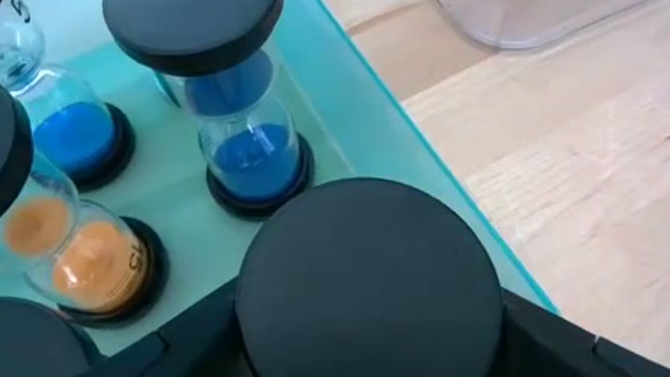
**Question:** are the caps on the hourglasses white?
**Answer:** black

**Question:** Give me the depth of the point at (510, 193). Answer in centimetres. Digits only.
**Answer:** 20.6

**Question:** Please tell me whether the point at (433, 91) or the point at (288, 236) is farther from the camera.
**Answer:** point at (433, 91)

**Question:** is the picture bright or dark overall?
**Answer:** bright

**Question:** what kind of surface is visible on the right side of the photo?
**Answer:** it's a light wood surface with visible grain.

**Question:** Depth comparison between the black-capped sand timer near (370, 327) and the point at (424, 2): which is farther?
**Answer:** point at (424, 2)

